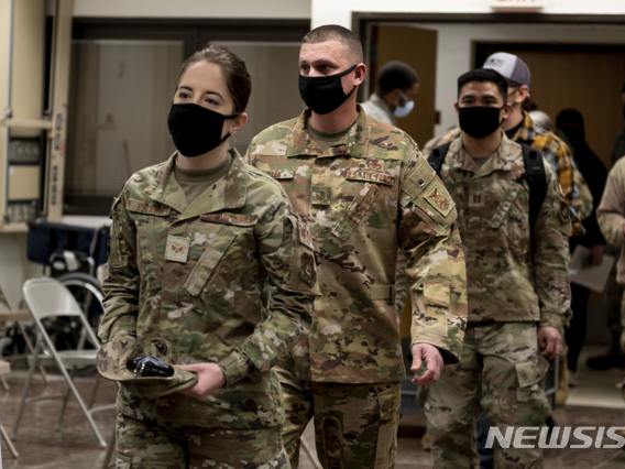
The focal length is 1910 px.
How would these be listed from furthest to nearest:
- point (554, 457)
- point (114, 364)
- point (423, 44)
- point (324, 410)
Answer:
point (423, 44)
point (554, 457)
point (324, 410)
point (114, 364)

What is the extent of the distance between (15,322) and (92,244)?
0.93 m

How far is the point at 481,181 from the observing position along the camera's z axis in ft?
24.7

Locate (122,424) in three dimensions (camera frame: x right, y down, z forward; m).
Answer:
(-0.46, 0.46, 4.66)

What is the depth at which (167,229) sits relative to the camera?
460 cm

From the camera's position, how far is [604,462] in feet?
35.2

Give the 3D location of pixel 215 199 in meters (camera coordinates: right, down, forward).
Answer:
(-0.23, -0.08, 4.60)

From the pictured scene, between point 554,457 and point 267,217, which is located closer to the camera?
point 267,217

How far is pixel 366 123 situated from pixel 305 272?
157cm

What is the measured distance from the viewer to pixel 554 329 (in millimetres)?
7629

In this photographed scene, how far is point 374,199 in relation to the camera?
19.5 ft

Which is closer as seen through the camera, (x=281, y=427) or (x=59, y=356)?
(x=281, y=427)

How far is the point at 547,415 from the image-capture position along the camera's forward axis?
756cm

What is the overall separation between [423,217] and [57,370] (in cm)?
1053

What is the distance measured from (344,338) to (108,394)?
834 cm

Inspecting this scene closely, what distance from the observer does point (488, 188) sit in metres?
7.51

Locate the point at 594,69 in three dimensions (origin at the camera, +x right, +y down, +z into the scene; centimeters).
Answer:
(291, -170, 1971)

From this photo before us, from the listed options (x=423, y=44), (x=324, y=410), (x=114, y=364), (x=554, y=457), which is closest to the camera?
(x=114, y=364)

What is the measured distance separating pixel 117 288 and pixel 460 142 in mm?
3150

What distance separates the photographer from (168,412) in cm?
453

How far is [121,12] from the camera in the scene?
17.5 m

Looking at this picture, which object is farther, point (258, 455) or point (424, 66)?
point (424, 66)

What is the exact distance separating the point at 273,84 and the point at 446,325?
38.8 feet
